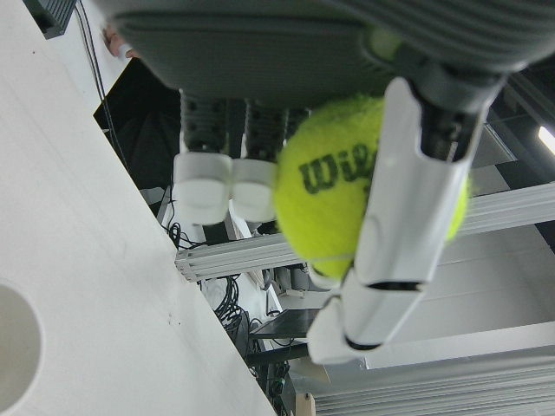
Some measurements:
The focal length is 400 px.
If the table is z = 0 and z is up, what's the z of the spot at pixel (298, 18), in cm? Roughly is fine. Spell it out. thirty-three centimetres
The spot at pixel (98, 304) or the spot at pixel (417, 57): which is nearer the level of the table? the spot at pixel (98, 304)
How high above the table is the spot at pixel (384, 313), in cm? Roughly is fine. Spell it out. thirty-four centimetres
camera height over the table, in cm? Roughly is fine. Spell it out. thirty-four centimetres
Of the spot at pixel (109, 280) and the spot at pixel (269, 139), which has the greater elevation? the spot at pixel (269, 139)
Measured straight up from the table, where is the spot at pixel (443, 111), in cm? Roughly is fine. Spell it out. thirty-six centimetres
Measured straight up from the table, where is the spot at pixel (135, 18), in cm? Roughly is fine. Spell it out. thirty centimetres
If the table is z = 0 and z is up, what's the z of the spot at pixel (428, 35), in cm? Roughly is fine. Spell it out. thirty-five centimetres
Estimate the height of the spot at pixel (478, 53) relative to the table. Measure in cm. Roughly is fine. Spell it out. thirty-six centimetres
